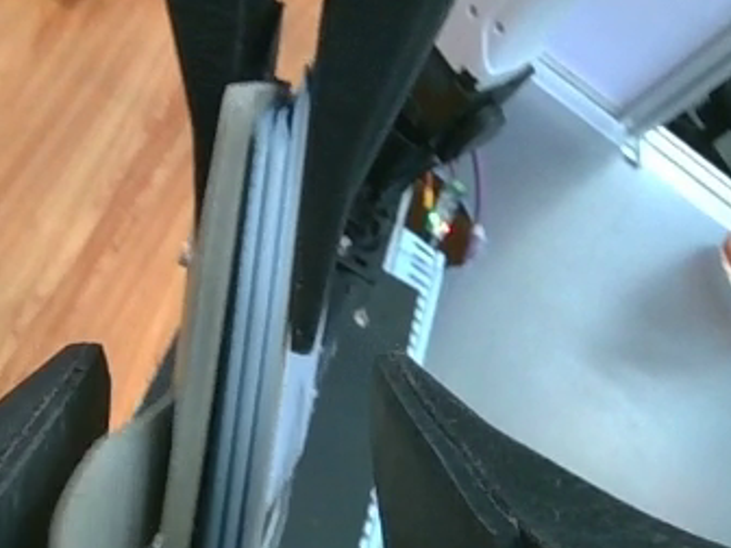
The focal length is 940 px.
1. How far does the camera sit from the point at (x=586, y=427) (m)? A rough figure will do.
0.70 meters
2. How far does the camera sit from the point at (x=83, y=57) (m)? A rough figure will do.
0.58 meters
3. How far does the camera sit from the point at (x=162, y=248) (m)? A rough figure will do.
0.54 meters
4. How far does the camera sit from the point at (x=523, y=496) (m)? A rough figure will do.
0.09 meters
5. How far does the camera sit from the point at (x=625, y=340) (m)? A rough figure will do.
0.78 meters
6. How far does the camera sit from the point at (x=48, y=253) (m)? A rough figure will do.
0.49 meters
